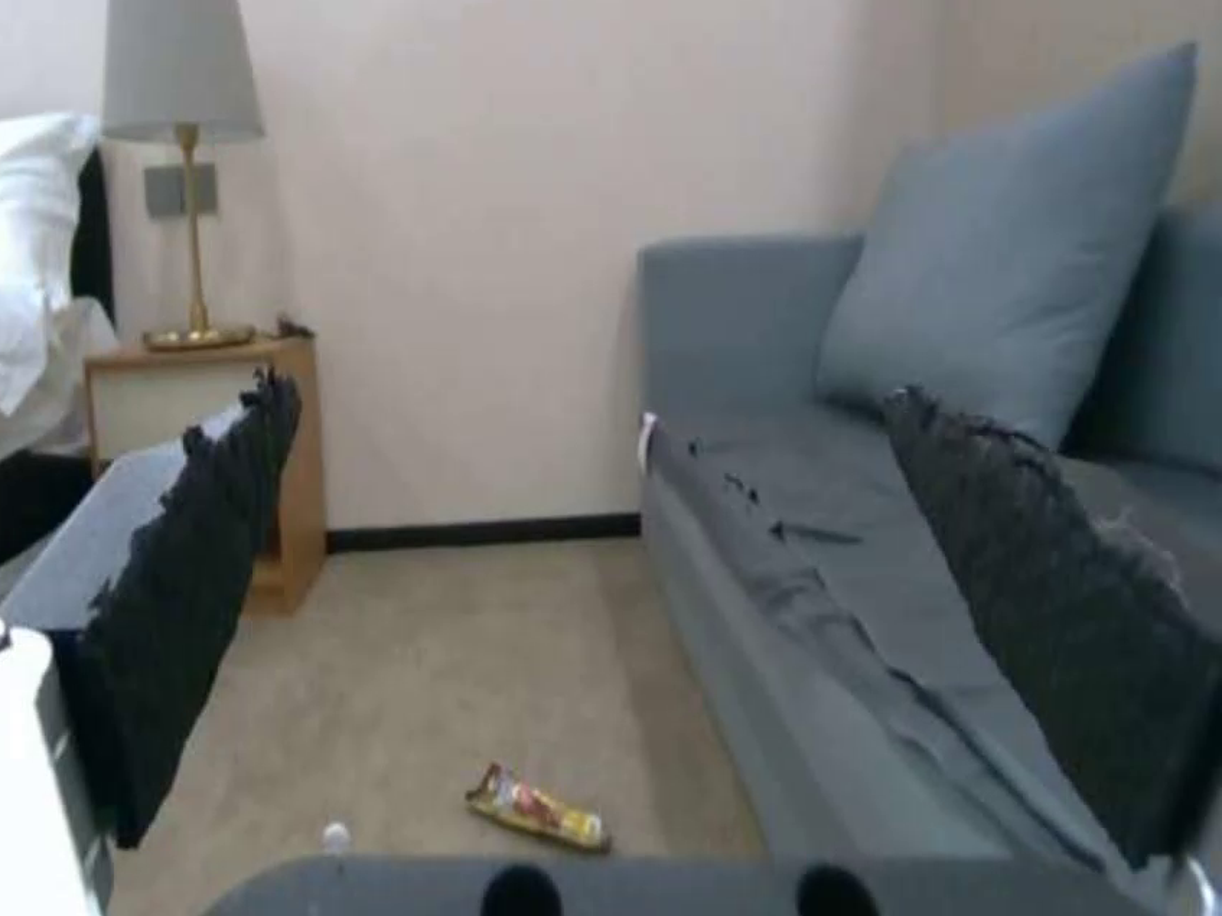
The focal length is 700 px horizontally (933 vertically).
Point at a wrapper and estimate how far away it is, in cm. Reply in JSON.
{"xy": [537, 809], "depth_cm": 93.8}
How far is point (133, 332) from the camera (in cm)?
176.5
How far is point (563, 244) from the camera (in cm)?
177.9
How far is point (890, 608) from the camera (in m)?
0.643
